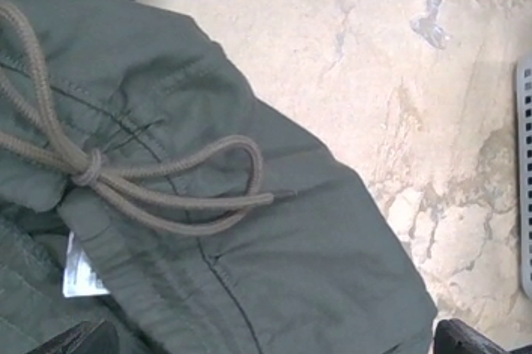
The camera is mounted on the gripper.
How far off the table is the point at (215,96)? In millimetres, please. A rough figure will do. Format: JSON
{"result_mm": 77}
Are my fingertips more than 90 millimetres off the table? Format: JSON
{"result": true}
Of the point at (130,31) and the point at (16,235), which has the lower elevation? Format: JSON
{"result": "point at (16,235)"}
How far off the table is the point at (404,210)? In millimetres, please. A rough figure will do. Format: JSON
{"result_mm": 0}
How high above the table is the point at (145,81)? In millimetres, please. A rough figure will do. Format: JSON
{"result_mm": 83}
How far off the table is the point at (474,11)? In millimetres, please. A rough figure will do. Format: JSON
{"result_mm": 0}
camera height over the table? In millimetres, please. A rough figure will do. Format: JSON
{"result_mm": 338}
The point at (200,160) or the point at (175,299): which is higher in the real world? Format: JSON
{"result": "point at (200,160)"}
